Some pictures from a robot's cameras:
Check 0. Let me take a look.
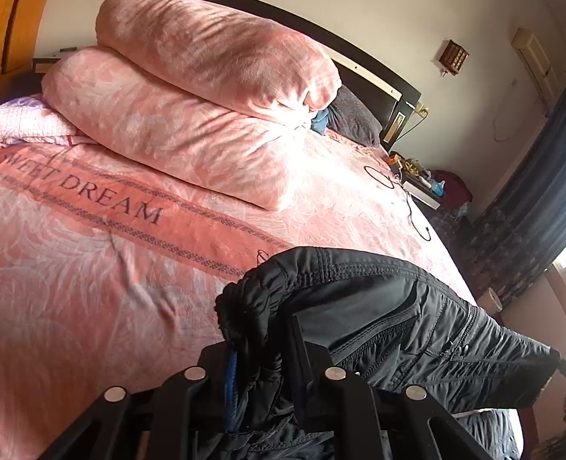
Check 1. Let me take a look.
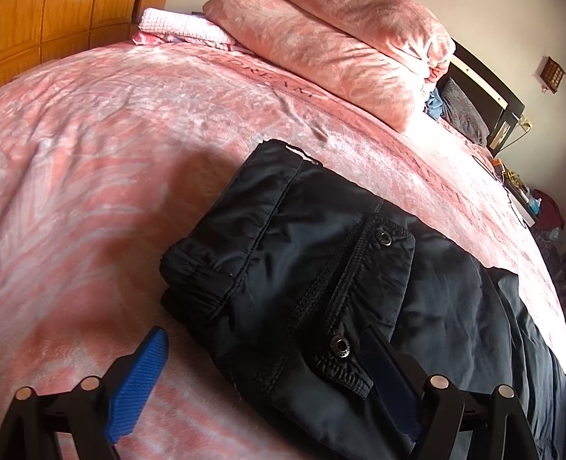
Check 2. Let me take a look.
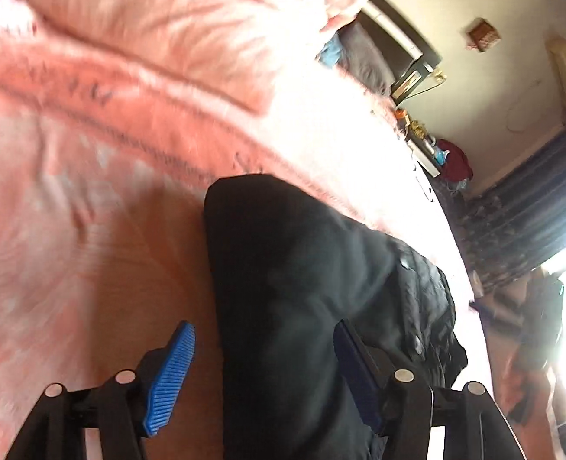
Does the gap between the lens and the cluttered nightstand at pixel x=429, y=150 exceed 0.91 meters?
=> yes
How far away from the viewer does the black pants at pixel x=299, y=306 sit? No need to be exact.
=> The black pants at pixel x=299, y=306 sit about 0.17 meters away.
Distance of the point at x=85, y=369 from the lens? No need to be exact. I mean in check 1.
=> 0.09 meters, roughly.
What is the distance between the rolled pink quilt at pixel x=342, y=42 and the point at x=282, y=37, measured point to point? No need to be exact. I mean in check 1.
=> About 0.14 meters apart.
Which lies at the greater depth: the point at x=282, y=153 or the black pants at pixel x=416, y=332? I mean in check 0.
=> The point at x=282, y=153 is farther.
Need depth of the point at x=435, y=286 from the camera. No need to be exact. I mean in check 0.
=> The depth is 0.19 meters.
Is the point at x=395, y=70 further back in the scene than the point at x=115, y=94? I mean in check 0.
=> yes
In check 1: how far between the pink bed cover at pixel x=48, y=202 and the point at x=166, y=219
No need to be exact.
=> Just about 0.10 meters.
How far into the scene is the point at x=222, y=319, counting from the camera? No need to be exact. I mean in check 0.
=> 0.12 meters.
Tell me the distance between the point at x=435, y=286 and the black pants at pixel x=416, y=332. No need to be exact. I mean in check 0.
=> Best guess: 0.05 meters.
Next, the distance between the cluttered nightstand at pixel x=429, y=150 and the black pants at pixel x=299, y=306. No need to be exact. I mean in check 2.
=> 1.93 meters
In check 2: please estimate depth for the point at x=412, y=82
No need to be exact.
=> 1.49 meters or so.
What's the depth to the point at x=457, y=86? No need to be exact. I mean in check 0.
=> Estimated at 1.58 meters.
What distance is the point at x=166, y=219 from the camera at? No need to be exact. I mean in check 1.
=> Somewhere near 0.17 meters.
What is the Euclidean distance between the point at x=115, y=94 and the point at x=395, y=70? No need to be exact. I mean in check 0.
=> I'd say 1.81 meters.
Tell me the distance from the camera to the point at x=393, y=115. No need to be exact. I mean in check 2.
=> The point at x=393, y=115 sits about 1.33 meters away.
